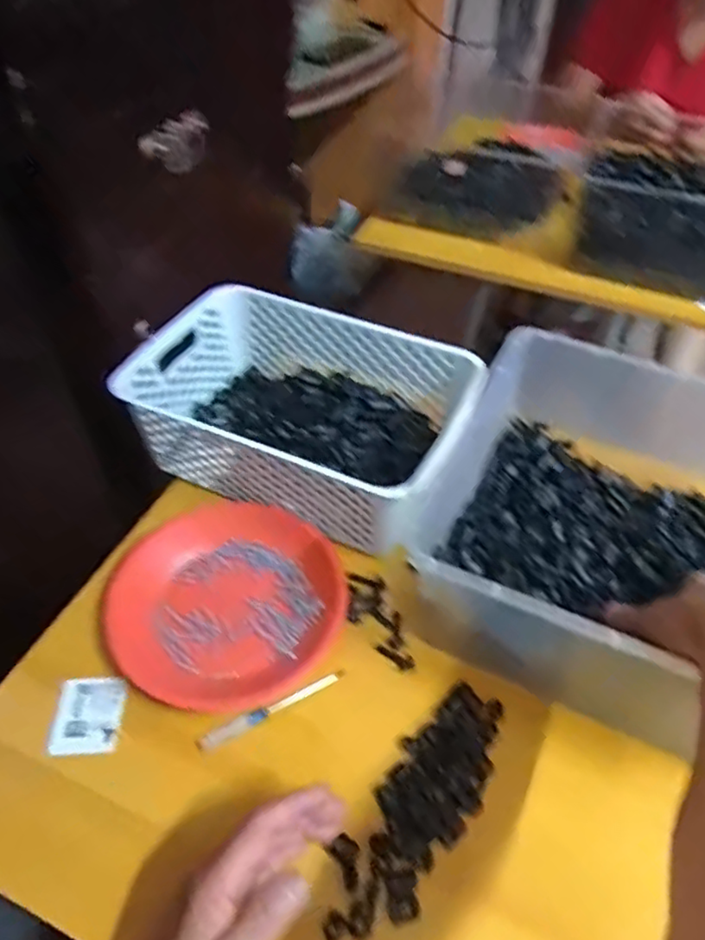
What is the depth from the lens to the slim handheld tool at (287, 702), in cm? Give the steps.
Opposite edges: (198, 749), (339, 671)
Physical size parallel to the image plane ≈ 12.6 cm
Apparent size = √((339 − 198)² + (749 − 671)²) = 161 px
Focal length ≈ 660 px
Distance from the camera = focal length × physical size ÷ apparent size = 660 × 12.6 ÷ 161 = 51.7 cm
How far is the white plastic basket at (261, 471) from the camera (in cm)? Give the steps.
Opposite edges: (144, 341), (444, 462)
Physical size parallel to the image plane ≈ 32.8 cm
Apparent size = √((444 − 144)² + (462 − 341)²) = 323 px
Distance from the camera = focal length × physical size ÷ apparent size = 660 × 32.8 ÷ 323 = 67.0 cm
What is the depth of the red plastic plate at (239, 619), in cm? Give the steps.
Opposite edges: (102, 607), (347, 607)
Physical size parallel to the image plane ≈ 21.0 cm
Apparent size = 347 − 102 = 245 px
Distance from the camera = focal length × physical size ÷ apparent size = 660 × 21.0 ÷ 245 = 56.6 cm
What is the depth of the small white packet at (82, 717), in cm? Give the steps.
Opposite edges: (47, 753), (125, 683)
Physical size parallel to the image plane ≈ 8.2 cm
Apparent size = √((125 − 47)² + (753 − 683)²) = 105 px
Distance from the camera = focal length × physical size ÷ apparent size = 660 × 8.2 ÷ 105 = 51.5 cm
